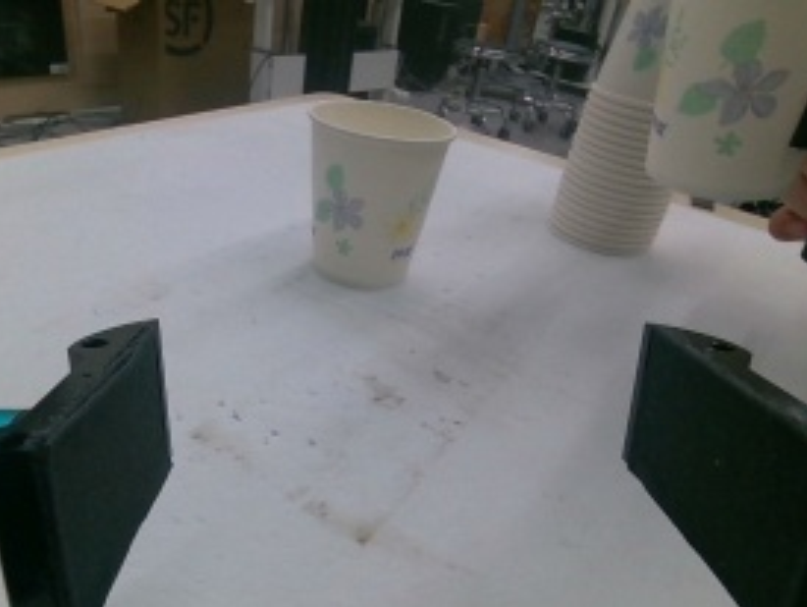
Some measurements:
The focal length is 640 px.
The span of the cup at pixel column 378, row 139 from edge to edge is 58 millimeters.
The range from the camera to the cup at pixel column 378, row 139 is 285 millimeters.
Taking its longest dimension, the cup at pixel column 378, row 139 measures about 98 millimeters.
